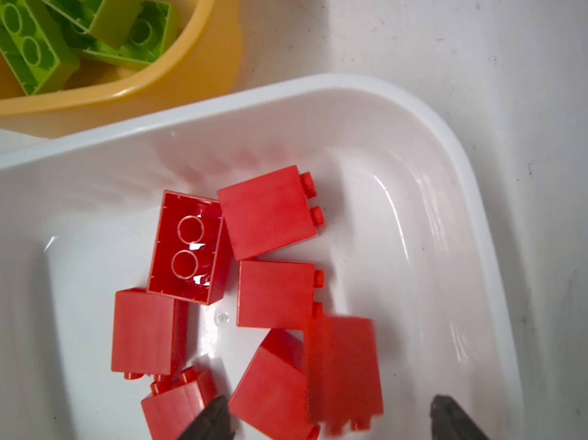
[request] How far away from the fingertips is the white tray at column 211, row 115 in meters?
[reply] 0.106 m from the fingertips.
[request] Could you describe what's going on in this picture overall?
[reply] A white plastic container holding several red toy building bricks sits on a pale surface, seen from above. Part of a yellow-orange container with green bricks shows in the top left corner. Two dark gripper fingertips reach in from the bottom edge, and one red brick near them looks a bit blurred.
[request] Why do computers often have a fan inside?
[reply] A fan moves air through the computer to carry heat away from parts such as the processor.
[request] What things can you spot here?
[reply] I can see red toy bricks, a white container, a yellow-orange container, green toy bricks and two dark gripper fingertips.
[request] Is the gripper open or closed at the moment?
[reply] The gripper is open, with a wide gap between its two fingertips.
